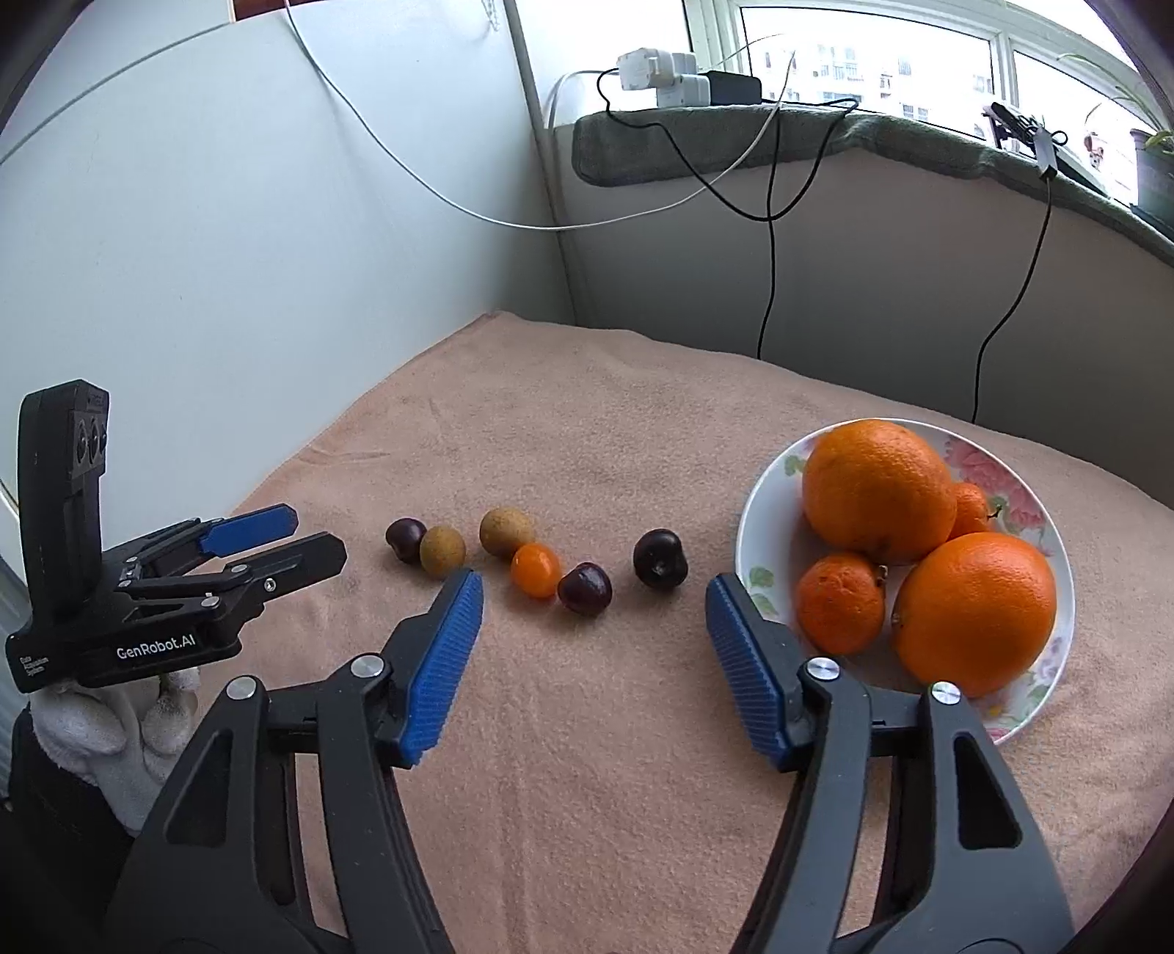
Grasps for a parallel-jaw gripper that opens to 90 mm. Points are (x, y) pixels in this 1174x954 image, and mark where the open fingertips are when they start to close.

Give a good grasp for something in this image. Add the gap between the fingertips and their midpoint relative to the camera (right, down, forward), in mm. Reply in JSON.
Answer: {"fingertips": [[555, 619], [583, 557]], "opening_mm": 36, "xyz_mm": [-9, 58, 206]}

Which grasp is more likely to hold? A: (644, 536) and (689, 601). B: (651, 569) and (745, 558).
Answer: A

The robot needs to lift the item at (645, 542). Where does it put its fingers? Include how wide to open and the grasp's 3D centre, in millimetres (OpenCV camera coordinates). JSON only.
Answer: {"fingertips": [[613, 573], [708, 564]], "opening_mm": 44, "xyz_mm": [33, 49, 203]}

